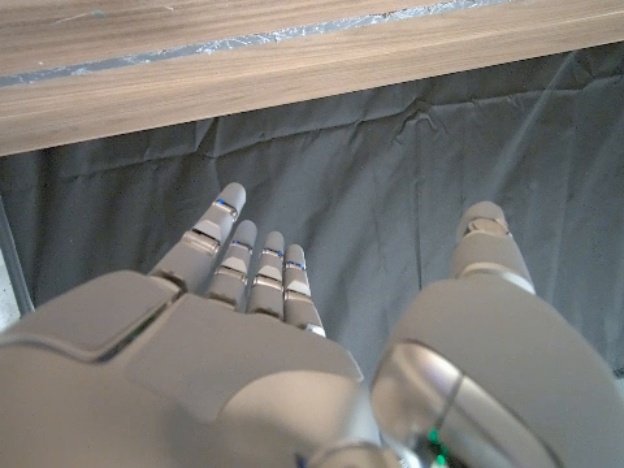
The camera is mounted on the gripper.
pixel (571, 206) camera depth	0.720 meters.
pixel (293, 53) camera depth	0.307 meters.
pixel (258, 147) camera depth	0.529 meters.
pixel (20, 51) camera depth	0.192 meters.
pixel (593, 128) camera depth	0.694 meters.
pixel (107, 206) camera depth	0.494 meters.
